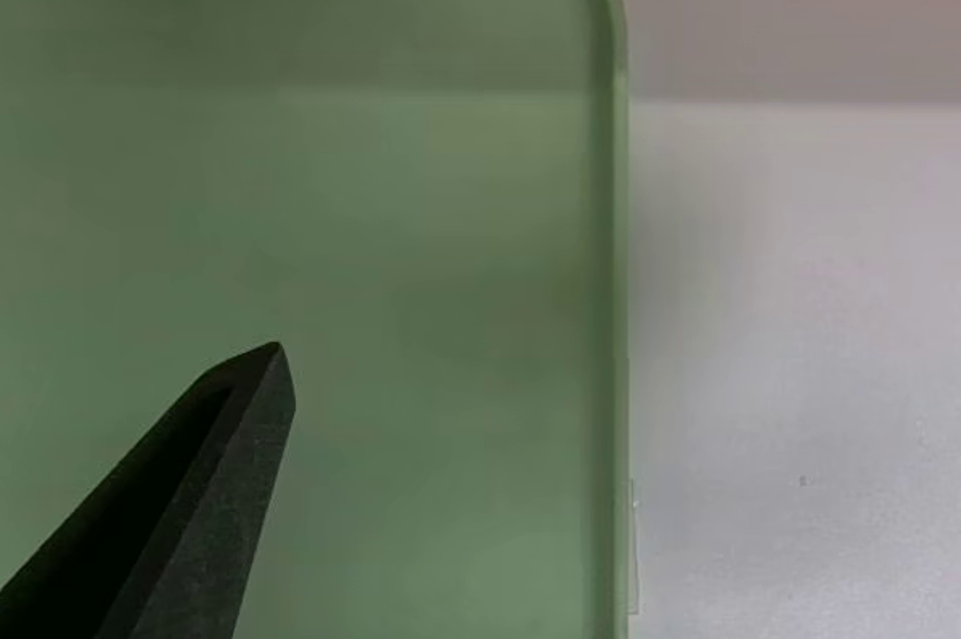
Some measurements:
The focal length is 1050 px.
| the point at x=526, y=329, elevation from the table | 0 inches |
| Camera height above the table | 9 inches |
